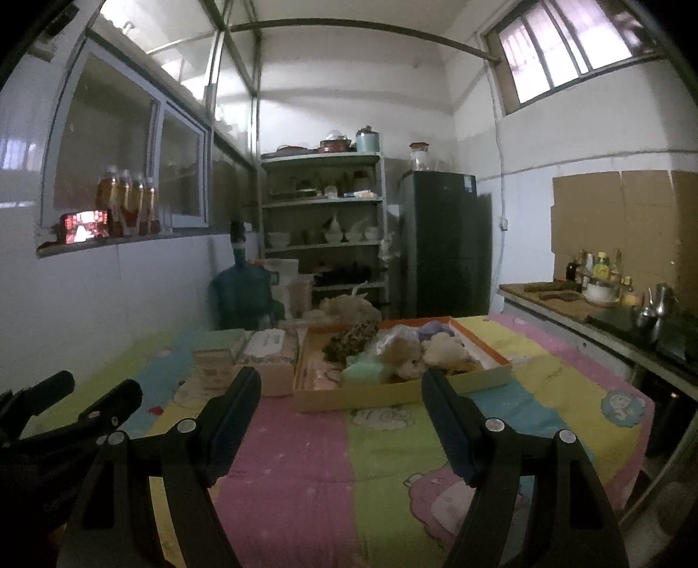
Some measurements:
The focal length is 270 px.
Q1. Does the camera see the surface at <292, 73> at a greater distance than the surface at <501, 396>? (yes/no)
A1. Yes

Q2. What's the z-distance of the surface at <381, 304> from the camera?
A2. About 226.1 centimetres

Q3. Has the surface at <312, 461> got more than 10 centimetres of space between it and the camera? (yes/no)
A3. Yes

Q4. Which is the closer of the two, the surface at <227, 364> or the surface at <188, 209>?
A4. The surface at <227, 364>

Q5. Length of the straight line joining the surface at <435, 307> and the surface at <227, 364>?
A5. About 193.5 centimetres

